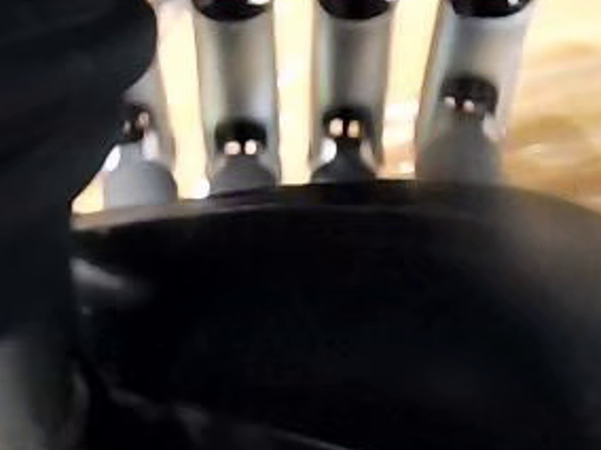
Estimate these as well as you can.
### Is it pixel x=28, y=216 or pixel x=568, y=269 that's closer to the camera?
pixel x=28, y=216

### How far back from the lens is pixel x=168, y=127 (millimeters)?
128mm

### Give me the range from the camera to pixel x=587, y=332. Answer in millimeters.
93mm

